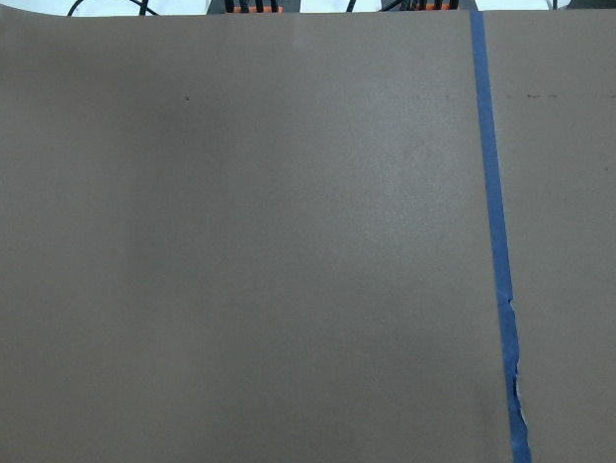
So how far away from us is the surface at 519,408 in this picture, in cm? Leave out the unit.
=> 25.9
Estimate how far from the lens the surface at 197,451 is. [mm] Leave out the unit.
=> 260
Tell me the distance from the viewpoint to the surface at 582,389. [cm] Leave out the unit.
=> 26.2
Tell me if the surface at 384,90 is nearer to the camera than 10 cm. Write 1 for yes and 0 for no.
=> 0
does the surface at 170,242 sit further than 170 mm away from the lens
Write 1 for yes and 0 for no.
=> 1
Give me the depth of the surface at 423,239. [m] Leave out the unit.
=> 0.295
